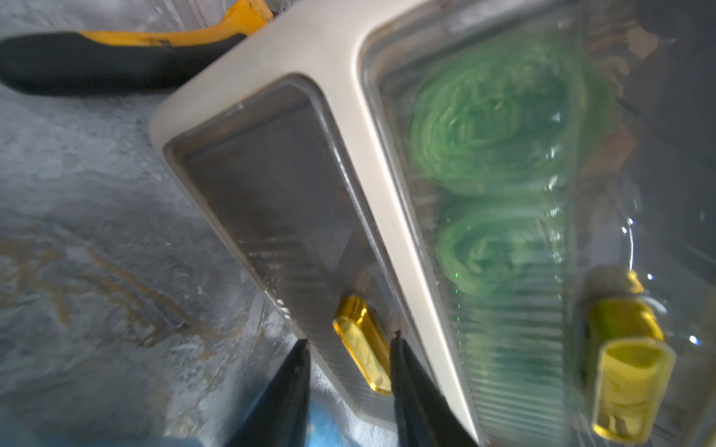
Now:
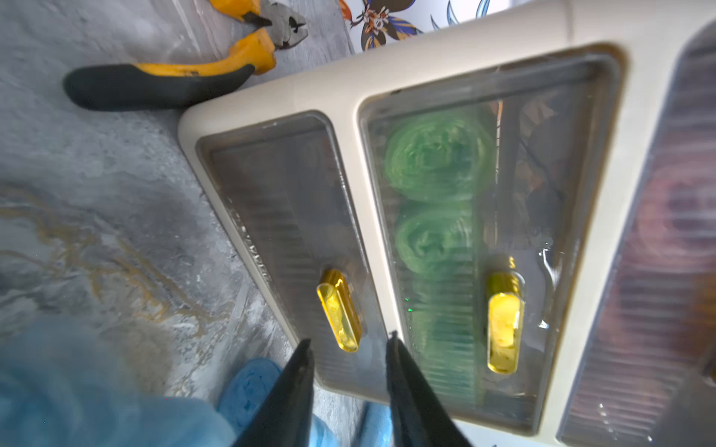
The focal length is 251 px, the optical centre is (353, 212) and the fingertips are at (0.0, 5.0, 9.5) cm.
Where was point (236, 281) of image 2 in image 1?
[248, 290]
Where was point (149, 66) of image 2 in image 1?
[100, 33]
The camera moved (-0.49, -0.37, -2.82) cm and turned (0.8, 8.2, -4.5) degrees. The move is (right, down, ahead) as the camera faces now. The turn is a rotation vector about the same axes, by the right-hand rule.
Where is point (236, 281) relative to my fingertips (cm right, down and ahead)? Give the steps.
Match in image 1: (248, 290)
Lens distortion: small
Without the rotation = (248, 290) rotated by (-0.8, -8.2, 4.5) degrees = (196, 289)
Shift in x = 196 − 236 = -40 px
Pixels from centre = 196 − 353 = -157 px
Depth = (focal length × move right − pixels from centre × move ahead) ÷ shift = (251 × (-0.49) − (-157) × (-2.82)) ÷ (-40) = (-122.99 − 442.74) ÷ (-40) = -565.73 ÷ (-40) = 14.1 cm
Right of the camera ≈ -6.6 cm
Down from the camera ≈ 3.6 cm
Offset = (right, down, depth) − fingertips = (-6.6, 3.6, 14.1) − (0.0, 5.0, 9.5) = (-6.6, -1.4, 4.6) cm
Would closing now pinch that exact spot? no
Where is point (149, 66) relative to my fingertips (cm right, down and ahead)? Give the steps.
Match in image 1: (100, 33)
Lens distortion: small
Without the rotation = (100, 33) rotated by (-0.8, -8.2, 4.5) degrees = (37, -16)
Shift in x = 37 − 149 = -112 px
Pixels from centre = 37 − 353 = -316 px
Depth = (focal length × move right − pixels from centre × move ahead) ÷ shift = (251 × (-0.49) − (-316) × (-2.82)) ÷ (-112) = (-122.99 − 891.12) ÷ (-112) = -1014.11 ÷ (-112) = 9.1 cm
Right of the camera ≈ -7.5 cm
Down from the camera ≈ -5.0 cm
Offset = (right, down, depth) − fingertips = (-7.5, -5.0, 9.1) − (0.0, 5.0, 9.5) = (-7.5, -10.0, -0.4) cm
Would closing now pinch that exact spot? no
